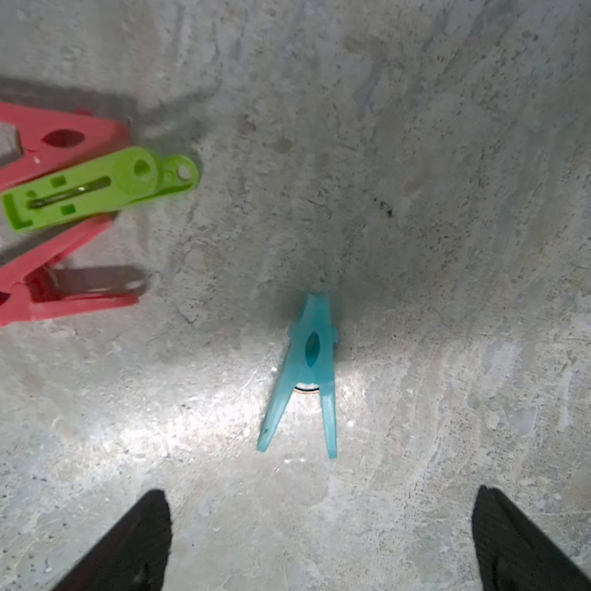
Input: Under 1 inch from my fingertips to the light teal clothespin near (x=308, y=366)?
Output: No.
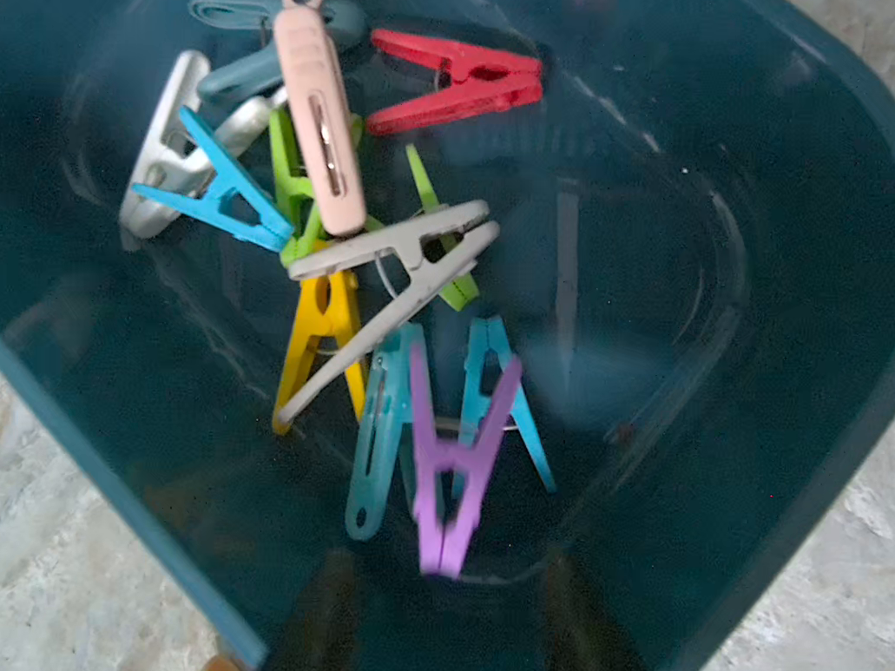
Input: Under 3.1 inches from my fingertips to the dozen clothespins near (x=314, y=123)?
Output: No.
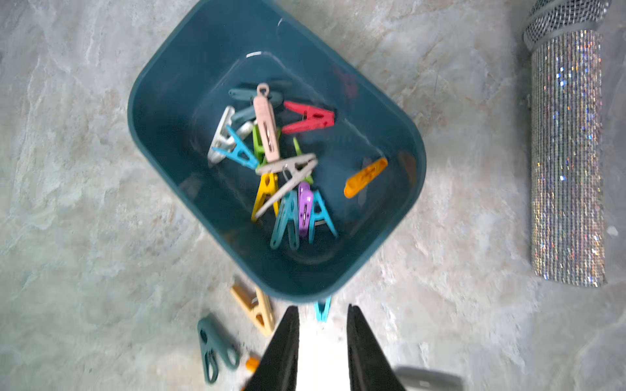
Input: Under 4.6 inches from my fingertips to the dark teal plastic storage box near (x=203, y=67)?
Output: No.
